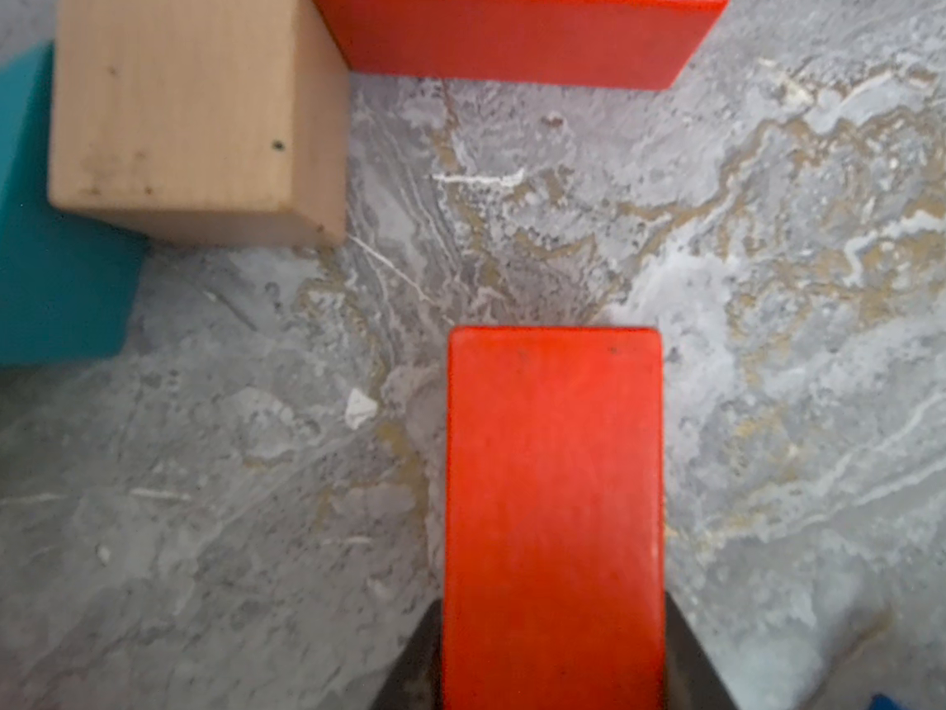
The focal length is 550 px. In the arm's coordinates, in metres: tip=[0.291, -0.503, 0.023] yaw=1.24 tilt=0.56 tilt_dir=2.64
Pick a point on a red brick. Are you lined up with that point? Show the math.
Red brick: at (553, 470)
Going straight down, the gripper lands at: (550, 612)
Gap right in the picture ~ -0.001 m
Gap up in the picture ~ 0.026 m
Picture right, in the arm's axes = (cos(yaw), sin(yaw)) = (cos(1.24), sin(1.24)) = (0.325, 0.946)
Picture up, in the arm's axes = (-sin(yaw), cos(yaw)) = (-0.946, 0.325)
Move = gap right * picture right + gap up * picture up = -0.001 * (0.325, 0.946) + 0.026 * (-0.946, 0.325) = (-0.025, 0.008) m
Target = tip + move = (0.291, -0.503) + (-0.025, 0.008) = (0.266, -0.495) m
Length of the move = sqrt((-0.025)**2 + 0.008**2) = 0.026 m
Lined up (within 0.02 m)? 0.026 >= 0.02, so no
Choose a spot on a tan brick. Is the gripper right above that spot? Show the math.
Tan brick: at (182, 16)
Going straight down, the gripper lands at: (550, 612)
Gap right in the picture ~ -0.049 m
Gap up in the picture ~ 0.082 m
Picture right, in the arm's axes = (cos(yaw), sin(yaw)) = (cos(1.24), sin(1.24)) = (0.325, 0.946)
Picture up, in the arm's axes = (-sin(yaw), cos(yaw)) = (-0.946, 0.325)
Move = gap right * picture right + gap up * picture up = -0.049 * (0.325, 0.946) + 0.082 * (-0.946, 0.325) = (-0.093, -0.020) m
Target = tip + move = (0.291, -0.503) + (-0.093, -0.020) = (0.198, -0.523) m
Length of the move = sqrt((-0.093)**2 + (-0.020)**2) = 0.095 m
Lined up (within 0.02 m)? 0.095 >= 0.02, so no
